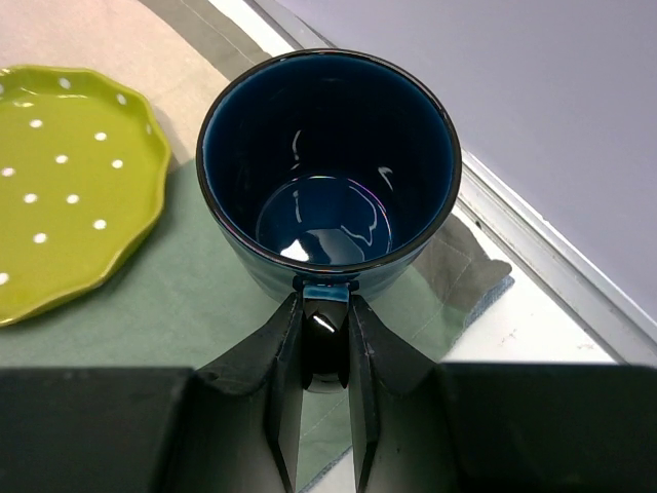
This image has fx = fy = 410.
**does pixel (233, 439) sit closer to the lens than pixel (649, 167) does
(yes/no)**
Yes

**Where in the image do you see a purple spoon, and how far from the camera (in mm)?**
Not in frame

